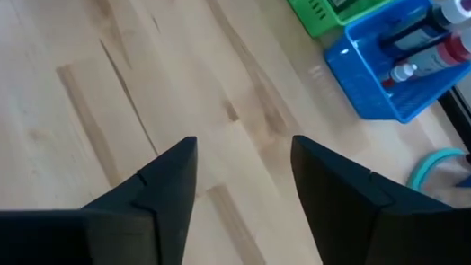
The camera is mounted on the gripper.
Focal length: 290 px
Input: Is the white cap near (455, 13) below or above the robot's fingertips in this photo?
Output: Above
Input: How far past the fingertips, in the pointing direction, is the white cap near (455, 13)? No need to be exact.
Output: 21 centimetres
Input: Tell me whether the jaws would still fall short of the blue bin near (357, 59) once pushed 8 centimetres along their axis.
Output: Yes
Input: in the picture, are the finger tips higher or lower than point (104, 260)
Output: Higher
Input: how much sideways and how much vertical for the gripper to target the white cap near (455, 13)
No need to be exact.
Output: Right 23 centimetres; up 4 centimetres
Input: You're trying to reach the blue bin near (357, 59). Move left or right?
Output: Right
